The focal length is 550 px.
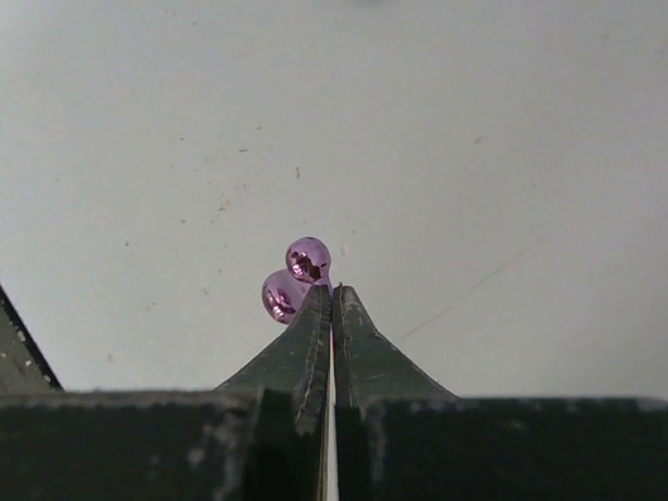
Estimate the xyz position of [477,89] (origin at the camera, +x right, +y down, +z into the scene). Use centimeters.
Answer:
(8.0, -8.9, 29.8)

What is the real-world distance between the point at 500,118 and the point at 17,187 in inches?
12.87

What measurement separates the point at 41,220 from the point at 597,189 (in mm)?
361

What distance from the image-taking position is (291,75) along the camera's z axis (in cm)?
32.0

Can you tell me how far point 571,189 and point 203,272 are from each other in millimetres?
231

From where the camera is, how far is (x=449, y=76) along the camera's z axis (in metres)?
0.30

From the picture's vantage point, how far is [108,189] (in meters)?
0.36

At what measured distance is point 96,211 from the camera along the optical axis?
0.37 meters

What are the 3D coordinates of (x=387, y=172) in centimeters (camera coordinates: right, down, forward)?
(3.2, -4.6, 31.9)

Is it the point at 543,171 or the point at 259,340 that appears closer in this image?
the point at 543,171

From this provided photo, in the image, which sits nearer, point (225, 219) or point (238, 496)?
point (238, 496)

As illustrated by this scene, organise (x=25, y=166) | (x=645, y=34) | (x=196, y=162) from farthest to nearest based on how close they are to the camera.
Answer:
(x=25, y=166)
(x=196, y=162)
(x=645, y=34)

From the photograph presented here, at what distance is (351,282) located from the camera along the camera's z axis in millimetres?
339

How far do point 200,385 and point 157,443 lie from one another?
1.184ft

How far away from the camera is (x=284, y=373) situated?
0.09 meters

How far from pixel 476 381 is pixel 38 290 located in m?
0.31

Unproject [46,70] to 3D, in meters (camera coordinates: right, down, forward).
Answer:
(-0.191, -0.120, 0.356)

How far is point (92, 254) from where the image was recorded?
0.38 m

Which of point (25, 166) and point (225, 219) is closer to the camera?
point (225, 219)

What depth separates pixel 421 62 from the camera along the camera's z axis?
0.30 metres

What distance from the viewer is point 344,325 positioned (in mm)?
108

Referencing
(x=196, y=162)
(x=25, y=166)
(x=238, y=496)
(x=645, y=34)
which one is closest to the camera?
(x=238, y=496)

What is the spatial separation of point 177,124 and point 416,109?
150mm
